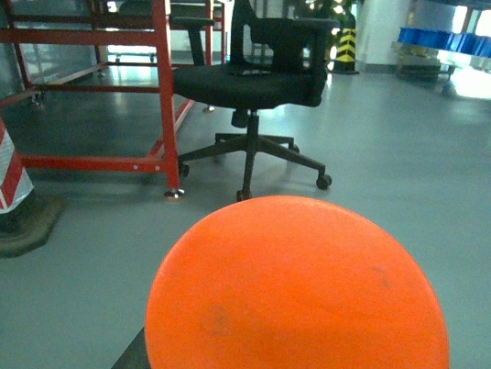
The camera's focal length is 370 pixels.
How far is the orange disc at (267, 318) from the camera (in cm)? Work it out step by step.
True span ≈ 5.1 cm
Edge pixels: (146, 318), (442, 318)
Apparent span = 442 - 146 = 296 px
Depth = focal length * true span / apparent span = 370 * 5.1 / 296 = 6.4 cm
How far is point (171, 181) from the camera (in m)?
1.40
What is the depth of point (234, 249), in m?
0.06
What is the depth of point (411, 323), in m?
0.06
